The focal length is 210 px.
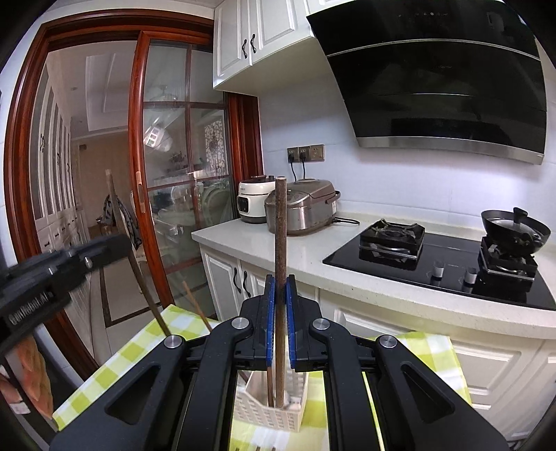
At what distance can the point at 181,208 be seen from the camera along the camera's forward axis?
1193 millimetres

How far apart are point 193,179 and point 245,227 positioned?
0.477 m

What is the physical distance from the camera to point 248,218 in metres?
1.148

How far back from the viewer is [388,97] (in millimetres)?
617

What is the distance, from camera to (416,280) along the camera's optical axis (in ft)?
1.508

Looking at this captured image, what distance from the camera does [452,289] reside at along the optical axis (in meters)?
0.386

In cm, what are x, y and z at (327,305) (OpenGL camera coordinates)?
(14.4, -23.0, -60.7)

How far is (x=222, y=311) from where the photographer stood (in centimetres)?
118.0

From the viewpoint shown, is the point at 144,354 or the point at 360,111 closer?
the point at 144,354

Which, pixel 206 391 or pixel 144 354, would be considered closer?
pixel 206 391

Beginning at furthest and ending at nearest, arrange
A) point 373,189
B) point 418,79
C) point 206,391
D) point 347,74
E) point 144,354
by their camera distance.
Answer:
point 373,189, point 347,74, point 418,79, point 144,354, point 206,391

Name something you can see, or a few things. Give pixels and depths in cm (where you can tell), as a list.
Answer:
- black wok (514, 227)
- red-framed glass door (173, 180)
- green-and-white checked cloth (115, 361)
- white kitchen counter (312, 263): 64.6 cm
- black hob (448, 263): 50.1 cm
- white slotted basket (267, 413): 21.4 cm

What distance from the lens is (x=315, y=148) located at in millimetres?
1130

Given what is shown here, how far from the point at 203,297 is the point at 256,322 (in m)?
1.492

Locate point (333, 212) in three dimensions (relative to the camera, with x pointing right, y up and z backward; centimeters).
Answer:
(25.0, 7.9, -97.4)

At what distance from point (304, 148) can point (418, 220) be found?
29.08 inches

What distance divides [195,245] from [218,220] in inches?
9.74

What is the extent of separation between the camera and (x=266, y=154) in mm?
1393
